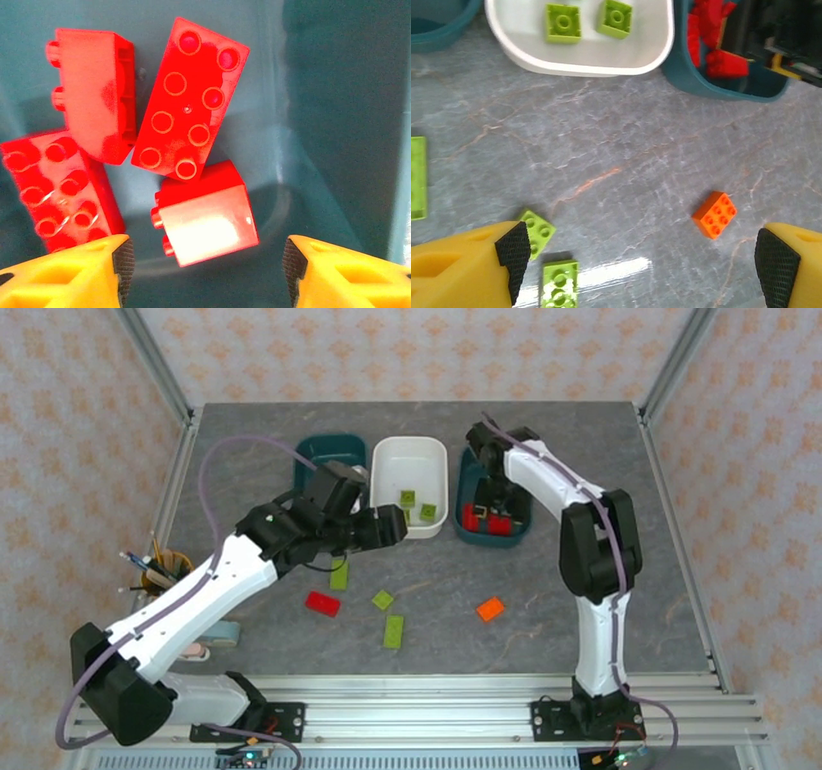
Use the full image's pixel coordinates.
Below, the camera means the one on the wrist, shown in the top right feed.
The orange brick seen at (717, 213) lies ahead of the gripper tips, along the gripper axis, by 20.3 cm.
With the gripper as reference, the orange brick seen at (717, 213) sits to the right.
